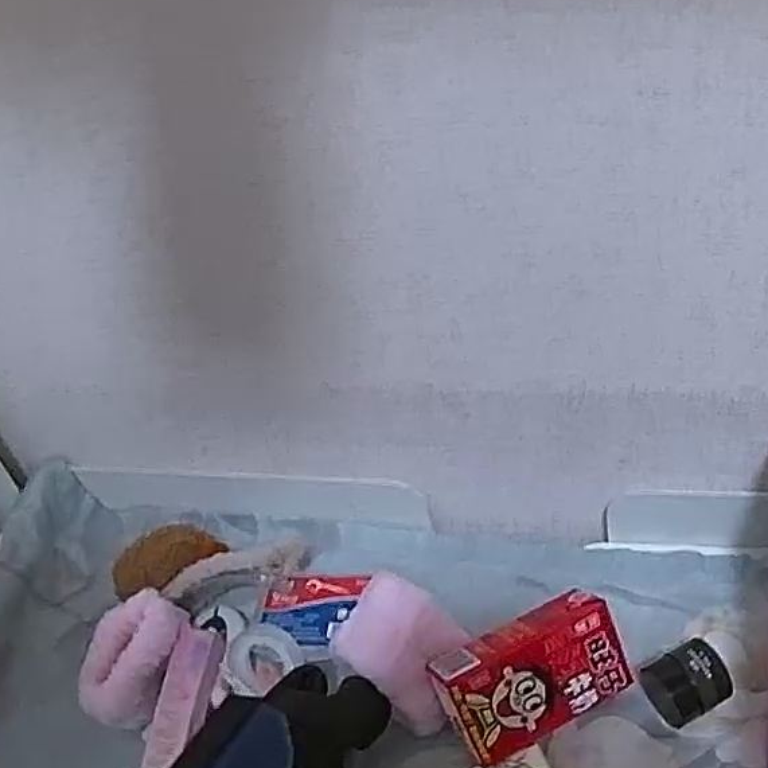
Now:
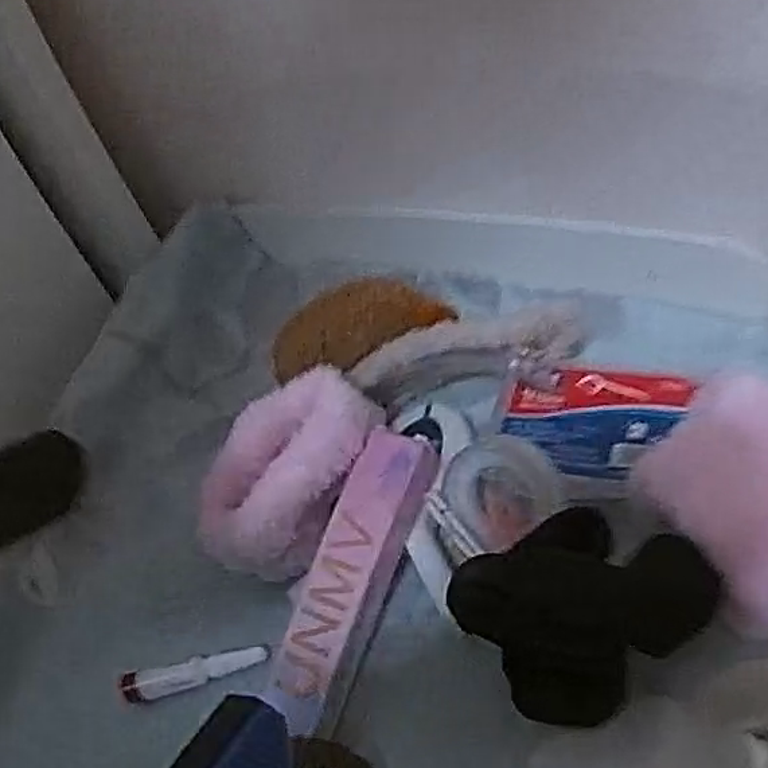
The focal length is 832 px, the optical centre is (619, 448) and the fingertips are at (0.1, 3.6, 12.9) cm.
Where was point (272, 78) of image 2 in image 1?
[91, 375]
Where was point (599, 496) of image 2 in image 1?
[320, 657]
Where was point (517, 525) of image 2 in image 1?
[273, 679]
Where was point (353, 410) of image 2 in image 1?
[169, 615]
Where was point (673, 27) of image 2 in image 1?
[335, 357]
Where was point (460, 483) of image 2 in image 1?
[240, 656]
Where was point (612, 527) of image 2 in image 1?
[326, 674]
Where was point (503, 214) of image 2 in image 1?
[254, 472]
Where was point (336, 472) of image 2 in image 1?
[163, 655]
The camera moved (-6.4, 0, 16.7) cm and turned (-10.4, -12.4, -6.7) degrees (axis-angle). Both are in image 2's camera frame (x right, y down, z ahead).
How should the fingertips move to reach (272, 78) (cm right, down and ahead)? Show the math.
Match in image 1: (91, 375)
Lens distortion: too large to triangulate
Estimated depth ~ 27.7 cm
Right of the camera ~ -13.4 cm
Down from the camera ~ -14.2 cm
From the fingertips = (right, down, depth) - fingertips = (-13.4, -14.2, 27.7) - (0.1, 3.6, 12.9) = (-13.5, -17.8, 14.8) cm
Between the fingers? no
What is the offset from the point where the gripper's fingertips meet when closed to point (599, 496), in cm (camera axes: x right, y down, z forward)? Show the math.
Match in image 1: (320, 657)
Lens distortion: too large to triangulate
Estimated depth ~ 29.8 cm
Right of the camera = (x - centre x) * depth / focal length = (599 - 619) * 29.8 / 832 = -0.7 cm
Down from the camera = (y - centre y) * depth / focal length = (496 - 448) * 29.8 / 832 = 1.7 cm
From the fingertips = (right, down, depth) - fingertips = (-0.7, 1.7, 29.8) - (0.1, 3.6, 12.9) = (-0.8, -1.9, 16.9) cm
Between the fingers? no
